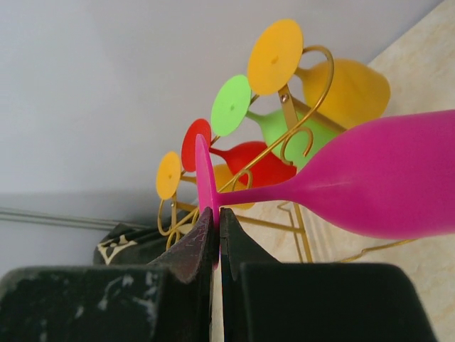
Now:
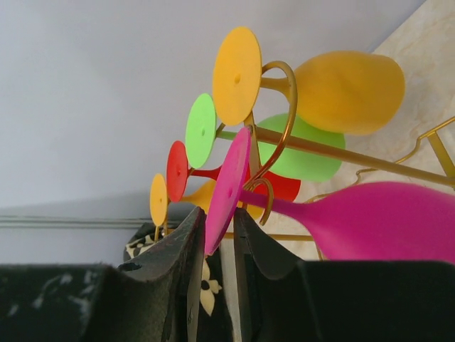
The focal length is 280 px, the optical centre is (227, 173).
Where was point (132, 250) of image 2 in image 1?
[105, 249]
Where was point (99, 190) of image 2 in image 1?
[81, 183]
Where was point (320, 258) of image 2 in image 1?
[300, 253]
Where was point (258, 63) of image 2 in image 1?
[299, 46]
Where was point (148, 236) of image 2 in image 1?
[123, 235]
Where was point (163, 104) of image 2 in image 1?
[167, 100]
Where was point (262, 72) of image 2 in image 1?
[302, 53]
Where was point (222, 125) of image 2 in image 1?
[256, 96]
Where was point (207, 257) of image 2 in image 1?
hidden
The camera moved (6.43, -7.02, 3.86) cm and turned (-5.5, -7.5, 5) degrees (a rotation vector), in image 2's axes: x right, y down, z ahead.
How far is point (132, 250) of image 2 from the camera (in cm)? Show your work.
Match in image 1: (105, 249)
Lens distortion: small
Without the rotation = (105, 249) rotated by (5.5, 7.5, -5) degrees = (154, 226)
Shift in y = 226 − 250 = -24 px
Pixels from centre = 226 − 173 = 53 px
Depth = (focal length × move down − pixels from centre × move ahead) / shift = (280 × (-7.02) − 53 × 3.86) / (-24) = (-1965.6 − 204.58) / (-24) = -2170.18 / (-24) = 90.4 cm
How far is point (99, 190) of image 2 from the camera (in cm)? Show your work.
Match in image 1: (81, 183)
Lens distortion: small
Without the rotation = (81, 183) rotated by (5.5, 7.5, -5) degrees = (125, 167)
Shift in x = 125 − 99 = 26 px
Pixels from centre = 125 − 227 = -102 px
Depth = (focal length × move right − pixels from centre × move ahead) / shift = (280 × 6.43 − (-102) × 3.86) / 26 = (1800.4 − (-393.72)) / 26 = 2194.12 / 26 = 84.4 cm
